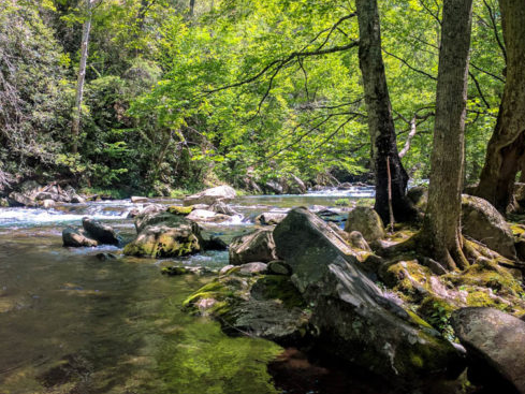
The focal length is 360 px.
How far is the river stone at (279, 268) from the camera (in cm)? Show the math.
Edge pixels: (267, 267), (290, 268)
True size ≈ 31.8 cm
Size in pixels = √((290 − 267)² + (268 − 267)²) = 23 px
Depth = focal length × true size ÷ size in pixels = 360 × 31.8 ÷ 23 = 497.7 cm
